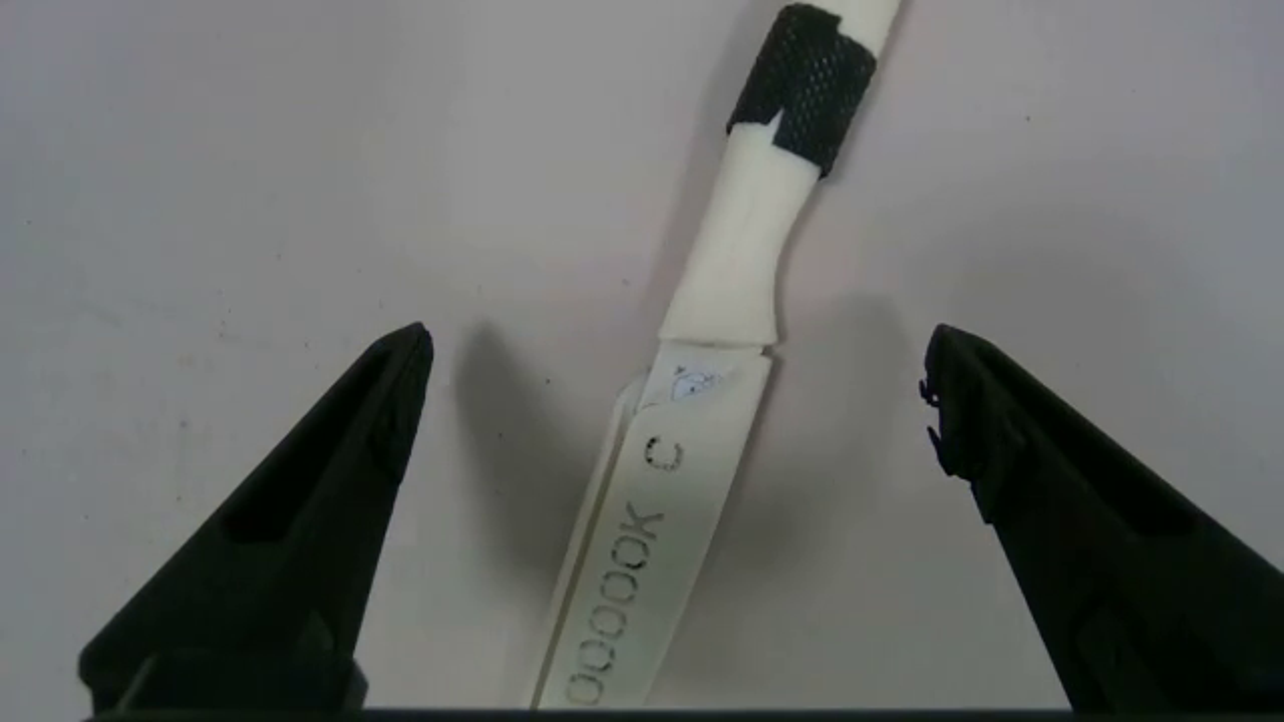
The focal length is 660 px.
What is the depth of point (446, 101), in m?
0.136
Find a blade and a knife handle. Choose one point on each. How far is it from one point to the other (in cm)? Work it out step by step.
Blade: pixel (675, 448), depth ≈ 12.6 cm
Knife handle: pixel (823, 47), depth ≈ 11.7 cm
Gap in the image plane ≈ 7.8 cm
Depth gap = 12.6 - 11.7 = 0.9 cm
Distance = √(gap in the image plane² + depth gap²) = √(7.8² + 0.9²) = 7.9 cm
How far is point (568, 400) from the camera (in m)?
0.133
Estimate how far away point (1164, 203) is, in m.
0.128
